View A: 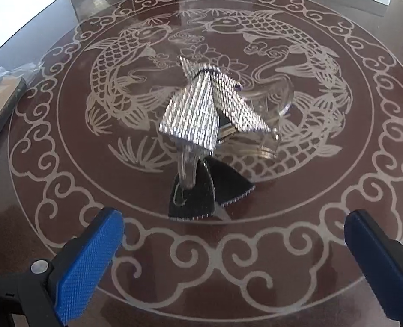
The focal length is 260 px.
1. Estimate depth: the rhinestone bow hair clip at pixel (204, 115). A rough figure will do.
Around 95 mm
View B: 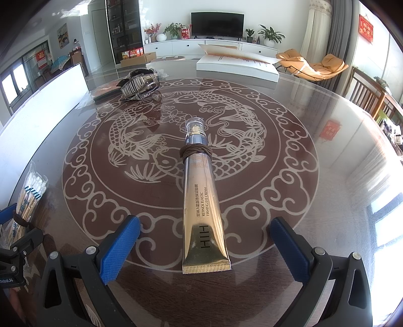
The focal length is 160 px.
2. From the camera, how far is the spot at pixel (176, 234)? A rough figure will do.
Around 108 mm
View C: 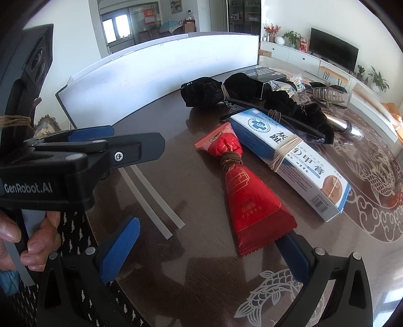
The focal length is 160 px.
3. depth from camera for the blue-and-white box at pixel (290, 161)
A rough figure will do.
Around 114 mm
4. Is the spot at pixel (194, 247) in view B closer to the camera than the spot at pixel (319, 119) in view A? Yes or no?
Yes
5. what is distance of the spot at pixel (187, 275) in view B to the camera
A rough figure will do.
Around 90 mm
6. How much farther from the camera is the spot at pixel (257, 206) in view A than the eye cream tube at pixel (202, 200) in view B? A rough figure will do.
38 mm
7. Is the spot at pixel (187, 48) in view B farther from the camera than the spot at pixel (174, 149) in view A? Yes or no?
Yes
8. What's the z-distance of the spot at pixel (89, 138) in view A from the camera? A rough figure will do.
Around 166 mm
